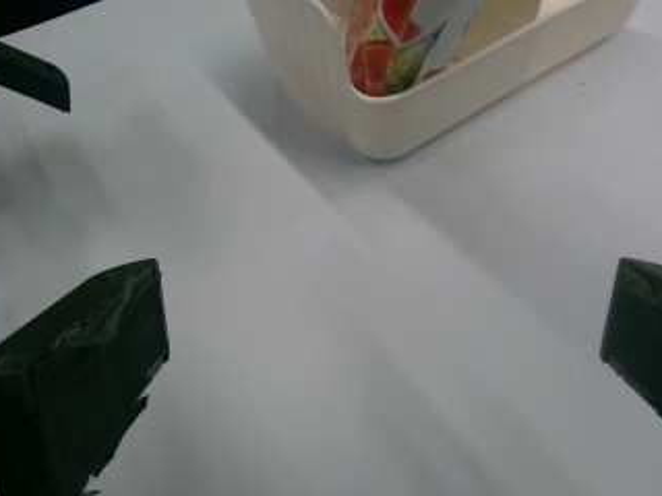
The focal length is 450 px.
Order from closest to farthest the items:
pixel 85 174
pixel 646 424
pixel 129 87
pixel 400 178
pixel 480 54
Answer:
pixel 646 424 < pixel 480 54 < pixel 400 178 < pixel 85 174 < pixel 129 87

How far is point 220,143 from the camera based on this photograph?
0.282 m

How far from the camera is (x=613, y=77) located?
0.892 feet

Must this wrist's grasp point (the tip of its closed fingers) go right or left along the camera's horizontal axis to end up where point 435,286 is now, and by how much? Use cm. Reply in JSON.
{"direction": "right", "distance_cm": 3.7}

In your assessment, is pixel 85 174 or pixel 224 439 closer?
pixel 224 439

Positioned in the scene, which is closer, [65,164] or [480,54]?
[480,54]

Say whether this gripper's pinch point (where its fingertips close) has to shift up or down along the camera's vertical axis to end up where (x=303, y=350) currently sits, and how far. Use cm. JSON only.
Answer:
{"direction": "down", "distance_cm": 3.9}

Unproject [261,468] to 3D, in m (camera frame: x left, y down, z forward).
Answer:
(0.027, 0.087, 0.177)

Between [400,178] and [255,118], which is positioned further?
[255,118]

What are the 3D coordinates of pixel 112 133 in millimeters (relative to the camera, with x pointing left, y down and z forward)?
(144, -76, 301)

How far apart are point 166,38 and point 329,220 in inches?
9.13

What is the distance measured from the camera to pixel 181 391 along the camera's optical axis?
0.649 ft

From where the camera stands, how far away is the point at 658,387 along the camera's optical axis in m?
0.073

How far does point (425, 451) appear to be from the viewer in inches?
6.78

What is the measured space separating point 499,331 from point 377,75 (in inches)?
5.15

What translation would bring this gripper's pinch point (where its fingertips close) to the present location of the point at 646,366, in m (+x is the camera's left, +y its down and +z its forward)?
(-0.042, 0.014, -0.036)

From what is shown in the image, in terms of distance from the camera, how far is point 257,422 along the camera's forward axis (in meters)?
0.187

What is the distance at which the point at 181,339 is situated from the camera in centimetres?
21.2

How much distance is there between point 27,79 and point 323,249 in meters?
0.167

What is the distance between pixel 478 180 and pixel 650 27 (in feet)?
0.604

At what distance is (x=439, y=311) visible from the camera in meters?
0.203

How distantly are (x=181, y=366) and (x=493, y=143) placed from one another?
0.664 ft

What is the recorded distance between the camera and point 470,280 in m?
0.209

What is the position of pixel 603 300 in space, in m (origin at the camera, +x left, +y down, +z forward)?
(-0.121, 0.023, 0.195)

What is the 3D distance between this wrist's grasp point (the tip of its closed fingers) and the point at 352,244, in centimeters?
11.6

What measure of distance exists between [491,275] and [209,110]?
0.685 ft

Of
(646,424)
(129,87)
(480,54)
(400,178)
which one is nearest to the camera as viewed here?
(646,424)
